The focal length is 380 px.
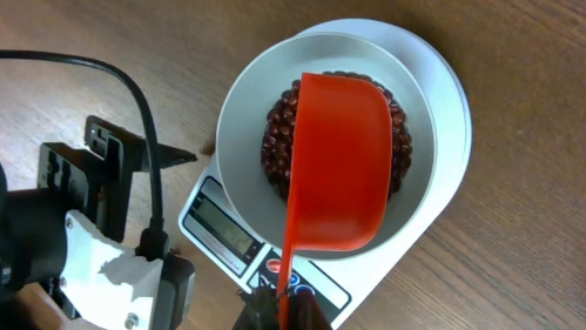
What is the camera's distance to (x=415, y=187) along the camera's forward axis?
0.671 ft

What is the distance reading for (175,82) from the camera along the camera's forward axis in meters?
0.326

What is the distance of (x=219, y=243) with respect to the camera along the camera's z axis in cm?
30.5

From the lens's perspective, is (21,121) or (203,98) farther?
(21,121)

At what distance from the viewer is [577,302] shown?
0.789 feet

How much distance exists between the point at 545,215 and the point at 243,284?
8.61 inches

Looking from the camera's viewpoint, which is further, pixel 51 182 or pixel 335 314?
pixel 335 314

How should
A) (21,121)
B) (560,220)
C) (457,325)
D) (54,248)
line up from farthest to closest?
(21,121)
(457,325)
(560,220)
(54,248)

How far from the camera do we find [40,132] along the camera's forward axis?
384 mm

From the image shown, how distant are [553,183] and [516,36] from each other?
9.6 centimetres

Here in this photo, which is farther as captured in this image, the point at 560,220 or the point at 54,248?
the point at 560,220

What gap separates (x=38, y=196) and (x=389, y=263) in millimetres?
224

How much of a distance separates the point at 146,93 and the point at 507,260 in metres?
0.313

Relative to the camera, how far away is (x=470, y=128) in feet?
0.763

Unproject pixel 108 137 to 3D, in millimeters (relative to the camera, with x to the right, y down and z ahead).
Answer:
(-115, -17, 235)

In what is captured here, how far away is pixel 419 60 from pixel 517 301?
17.1 cm

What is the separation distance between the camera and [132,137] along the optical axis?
239 mm

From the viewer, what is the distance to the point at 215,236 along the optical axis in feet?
1.000

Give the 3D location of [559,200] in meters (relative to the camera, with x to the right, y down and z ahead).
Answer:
(0.168, 0.022, 0.240)

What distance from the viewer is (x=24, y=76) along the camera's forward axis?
1.267 ft

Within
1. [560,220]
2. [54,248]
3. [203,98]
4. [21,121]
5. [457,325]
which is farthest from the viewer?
[21,121]

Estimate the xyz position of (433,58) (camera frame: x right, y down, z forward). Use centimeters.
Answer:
(8.2, -6.2, 22.3)

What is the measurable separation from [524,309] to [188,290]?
8.56 inches
